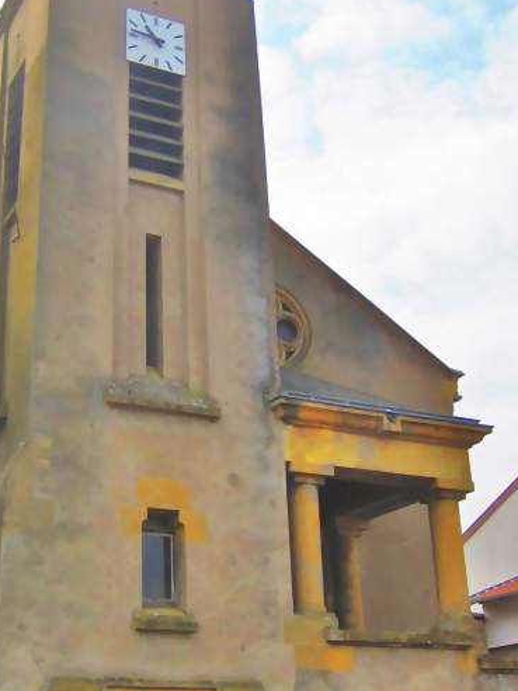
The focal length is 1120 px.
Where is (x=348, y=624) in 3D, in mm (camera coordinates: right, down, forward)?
(1647, 5134, 20987)

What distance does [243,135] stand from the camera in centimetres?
2133

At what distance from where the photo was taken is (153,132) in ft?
67.1

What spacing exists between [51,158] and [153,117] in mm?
2479

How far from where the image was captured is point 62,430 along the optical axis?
670 inches

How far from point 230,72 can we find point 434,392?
8.20 metres

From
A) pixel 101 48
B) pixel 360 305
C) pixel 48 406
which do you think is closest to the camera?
pixel 48 406

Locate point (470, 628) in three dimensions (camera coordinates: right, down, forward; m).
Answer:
(3.49, 4.67, 18.90)

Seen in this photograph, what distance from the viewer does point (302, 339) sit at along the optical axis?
23357mm

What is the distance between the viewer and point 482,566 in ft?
129

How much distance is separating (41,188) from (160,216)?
2299 mm

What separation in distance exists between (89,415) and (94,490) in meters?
1.21

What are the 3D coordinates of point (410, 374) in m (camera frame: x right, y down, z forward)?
(3.28, 0.62, 24.50)

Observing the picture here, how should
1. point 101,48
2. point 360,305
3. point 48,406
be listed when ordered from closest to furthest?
point 48,406
point 101,48
point 360,305

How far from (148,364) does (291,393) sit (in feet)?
8.08

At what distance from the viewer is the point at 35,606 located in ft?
52.0

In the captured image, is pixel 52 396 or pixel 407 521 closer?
pixel 52 396

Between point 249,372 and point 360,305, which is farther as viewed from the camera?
point 360,305

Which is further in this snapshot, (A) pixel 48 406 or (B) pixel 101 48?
(B) pixel 101 48

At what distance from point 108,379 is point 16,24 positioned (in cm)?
898

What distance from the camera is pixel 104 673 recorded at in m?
16.0

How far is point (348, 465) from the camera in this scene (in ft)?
63.3

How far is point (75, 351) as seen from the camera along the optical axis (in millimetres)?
17670
